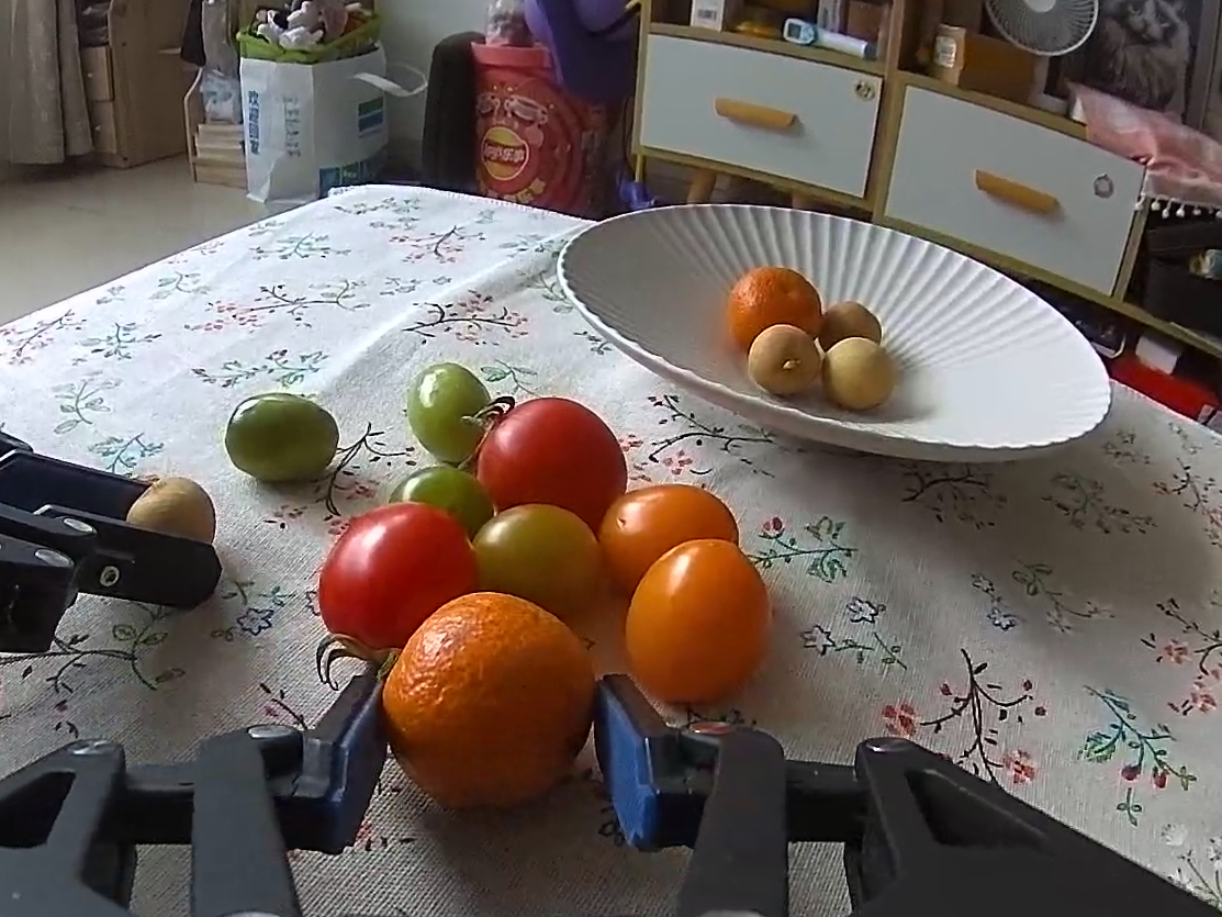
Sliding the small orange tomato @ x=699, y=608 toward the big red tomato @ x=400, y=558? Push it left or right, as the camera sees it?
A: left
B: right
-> A: left
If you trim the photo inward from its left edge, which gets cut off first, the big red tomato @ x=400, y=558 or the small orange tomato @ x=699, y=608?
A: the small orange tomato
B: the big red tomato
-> B: the big red tomato
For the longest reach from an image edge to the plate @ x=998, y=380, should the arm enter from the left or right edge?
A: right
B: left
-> B: left
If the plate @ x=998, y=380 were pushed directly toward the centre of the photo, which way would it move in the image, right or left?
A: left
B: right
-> A: left
